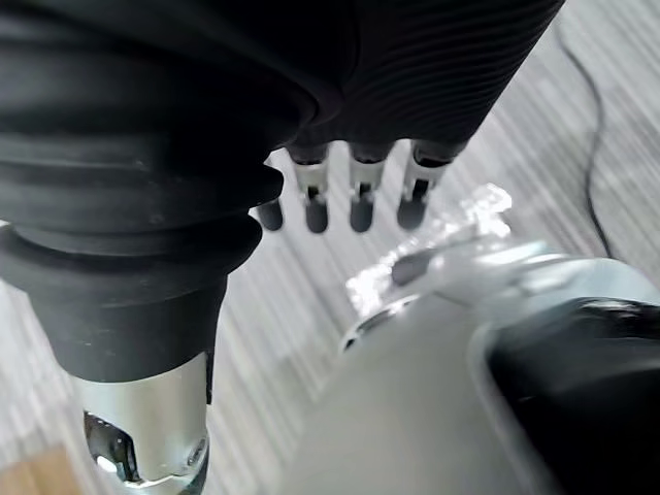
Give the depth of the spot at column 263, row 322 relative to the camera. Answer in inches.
26.0
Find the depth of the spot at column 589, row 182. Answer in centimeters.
50.2
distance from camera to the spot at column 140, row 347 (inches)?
2.5
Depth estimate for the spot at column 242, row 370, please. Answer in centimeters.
68.3
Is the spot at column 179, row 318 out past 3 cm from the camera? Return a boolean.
True
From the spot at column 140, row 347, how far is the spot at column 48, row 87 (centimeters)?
4.7
